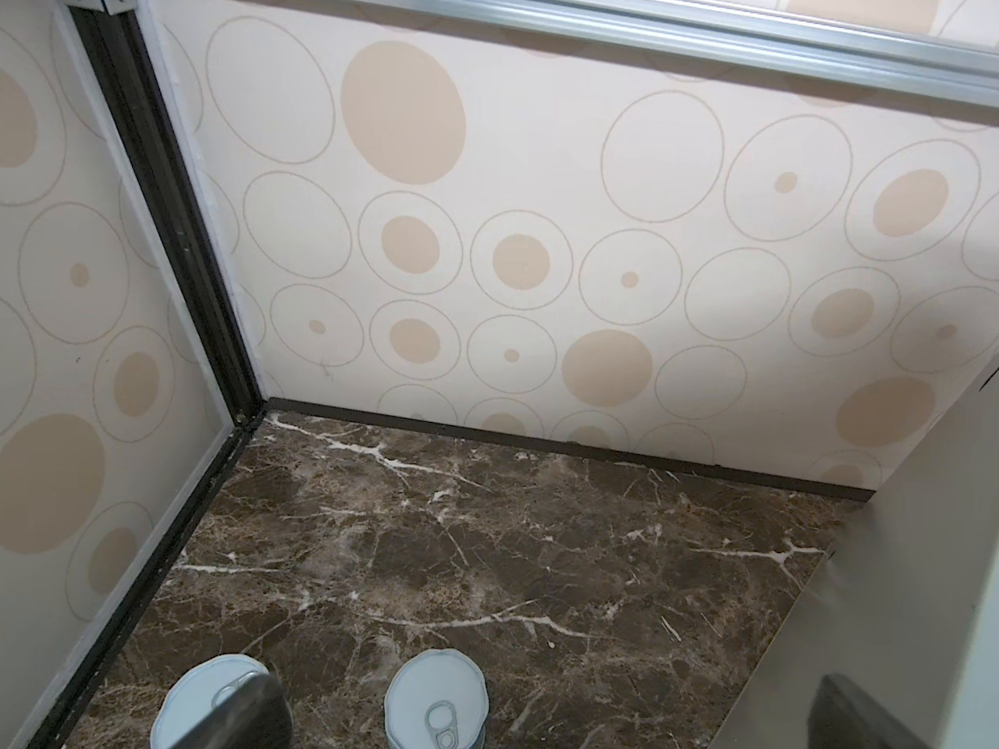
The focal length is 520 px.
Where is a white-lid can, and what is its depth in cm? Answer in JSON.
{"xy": [435, 695], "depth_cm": 38.7}
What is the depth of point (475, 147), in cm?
46.0
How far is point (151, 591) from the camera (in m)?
0.487
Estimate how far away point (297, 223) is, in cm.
51.9
